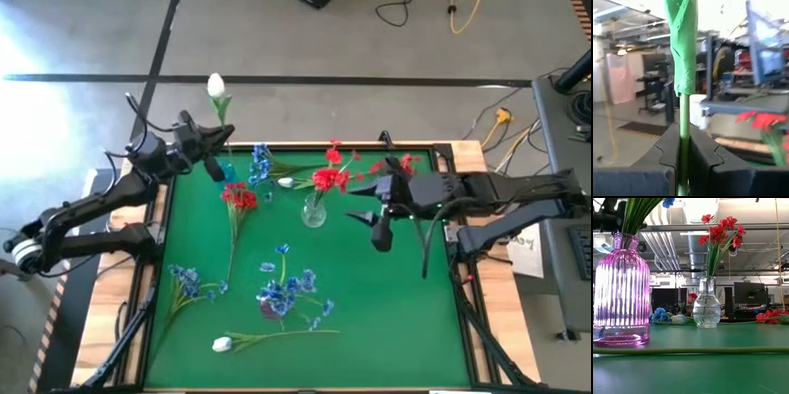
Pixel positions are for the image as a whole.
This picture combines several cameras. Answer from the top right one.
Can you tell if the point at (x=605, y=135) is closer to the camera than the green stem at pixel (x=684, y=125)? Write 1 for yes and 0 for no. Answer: 0
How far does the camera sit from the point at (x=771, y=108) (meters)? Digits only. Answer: 0.958
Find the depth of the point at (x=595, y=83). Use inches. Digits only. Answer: 211.5
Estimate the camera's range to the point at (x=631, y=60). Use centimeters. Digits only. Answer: 547.6
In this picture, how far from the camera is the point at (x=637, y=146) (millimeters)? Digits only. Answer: 2730
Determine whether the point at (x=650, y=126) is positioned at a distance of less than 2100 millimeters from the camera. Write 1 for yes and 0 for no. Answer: 0
